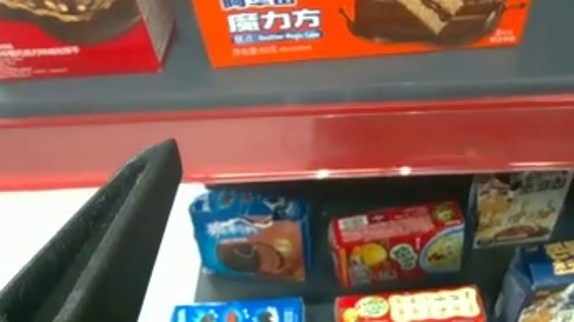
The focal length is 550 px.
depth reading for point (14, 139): 32.1 centimeters
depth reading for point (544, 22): 31.7 centimeters
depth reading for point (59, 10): 29.4 centimeters
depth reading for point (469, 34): 29.6 centimeters
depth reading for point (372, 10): 28.5 centimeters
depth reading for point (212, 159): 30.7 centimeters
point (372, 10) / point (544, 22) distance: 11.3 centimeters
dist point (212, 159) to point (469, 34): 15.6 centimeters
